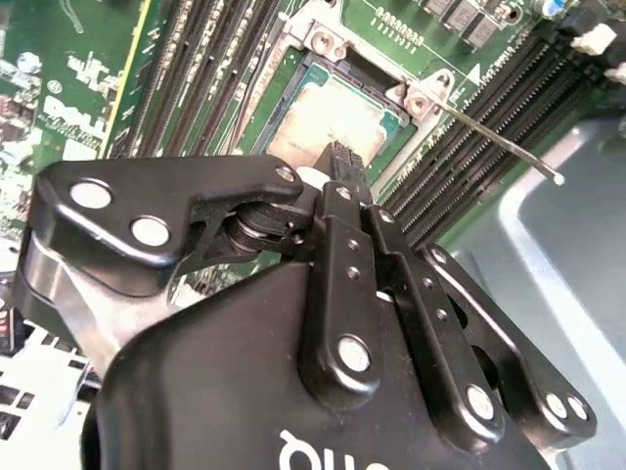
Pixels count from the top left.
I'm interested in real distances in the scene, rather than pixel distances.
how far away is the spot at (32,72) from the spot at (249,226)
Answer: Approx. 12.8 cm.
how far away is the spot at (423,164) from the spot at (450,311)
Answer: Approx. 10.6 cm.
how far away is the spot at (281,390) from the spot at (85,142)
Answer: Approx. 17.0 cm.
What distance is the spot at (450,311) from the camera at?
Answer: Approx. 9.5 cm.
How far into the scene is the spot at (249,226), counting from the camera?
Answer: Approx. 11.5 cm.
Which is nearest the camera out of the spot at (85,142) and the spot at (300,53)?
Answer: The spot at (300,53).
what depth is the spot at (32,72) at
Answer: Approx. 16.2 cm.
Find the depth of the spot at (423,164).
Answer: Approx. 18.5 cm.
